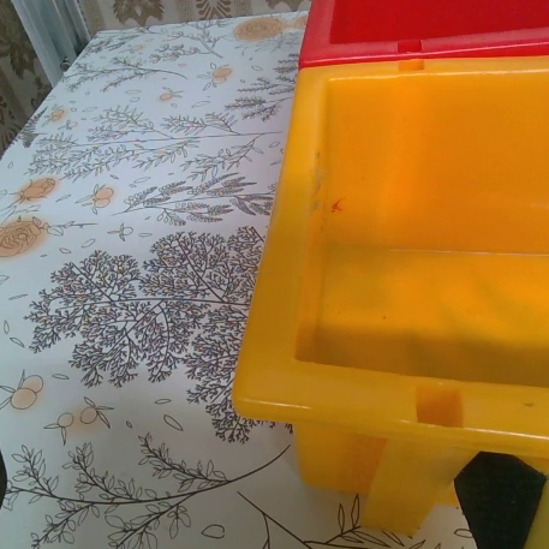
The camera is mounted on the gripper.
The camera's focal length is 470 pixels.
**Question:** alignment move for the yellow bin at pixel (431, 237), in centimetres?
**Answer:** 8.3 cm right and 0.8 cm up

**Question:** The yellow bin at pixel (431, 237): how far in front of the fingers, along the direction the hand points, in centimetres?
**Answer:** ~10.8 cm

